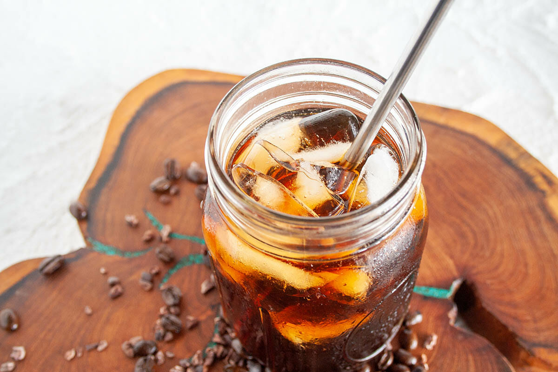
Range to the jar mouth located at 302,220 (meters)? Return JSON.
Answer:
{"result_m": 0.320}
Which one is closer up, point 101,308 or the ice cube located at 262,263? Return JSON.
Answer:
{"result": "ice cube located at 262,263"}
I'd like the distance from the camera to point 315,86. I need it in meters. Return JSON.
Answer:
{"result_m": 0.390}
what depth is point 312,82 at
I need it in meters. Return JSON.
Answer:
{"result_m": 0.387}
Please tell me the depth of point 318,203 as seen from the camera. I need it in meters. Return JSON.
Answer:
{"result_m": 0.354}
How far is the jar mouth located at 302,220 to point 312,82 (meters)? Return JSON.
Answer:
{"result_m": 0.090}
